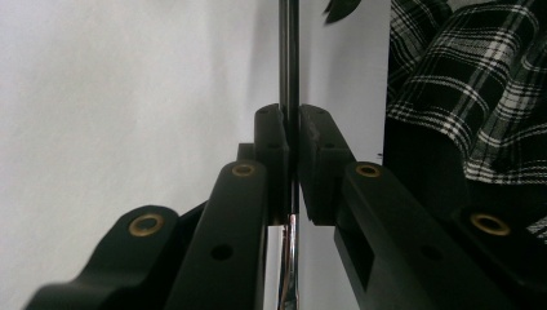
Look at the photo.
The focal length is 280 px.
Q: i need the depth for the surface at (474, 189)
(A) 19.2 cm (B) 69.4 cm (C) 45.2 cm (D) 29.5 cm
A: (A)
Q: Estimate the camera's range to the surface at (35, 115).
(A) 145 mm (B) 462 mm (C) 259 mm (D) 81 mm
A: (A)
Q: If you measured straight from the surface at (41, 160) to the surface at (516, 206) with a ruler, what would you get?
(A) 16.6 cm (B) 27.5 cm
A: (B)
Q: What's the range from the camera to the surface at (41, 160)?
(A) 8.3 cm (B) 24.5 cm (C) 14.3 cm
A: (C)
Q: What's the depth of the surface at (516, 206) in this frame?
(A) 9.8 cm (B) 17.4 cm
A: (B)
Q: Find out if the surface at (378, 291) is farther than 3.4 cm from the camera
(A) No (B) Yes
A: (B)
